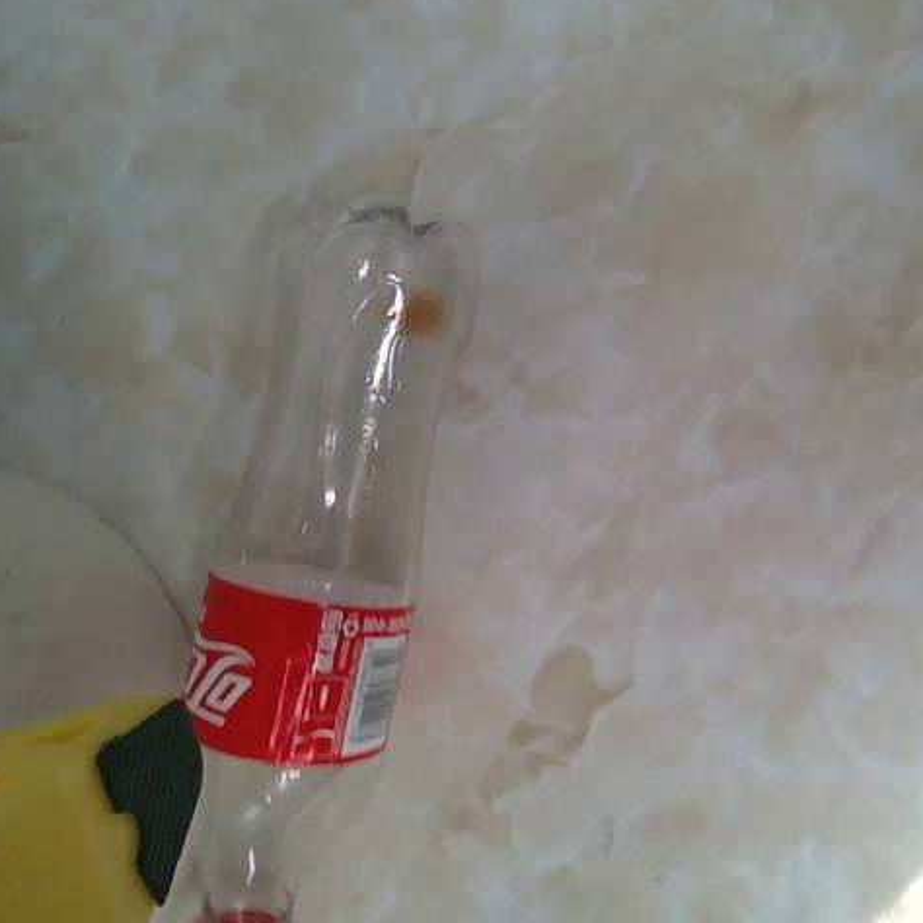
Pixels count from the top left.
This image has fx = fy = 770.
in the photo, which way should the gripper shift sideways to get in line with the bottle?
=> left
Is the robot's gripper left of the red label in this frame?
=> No.
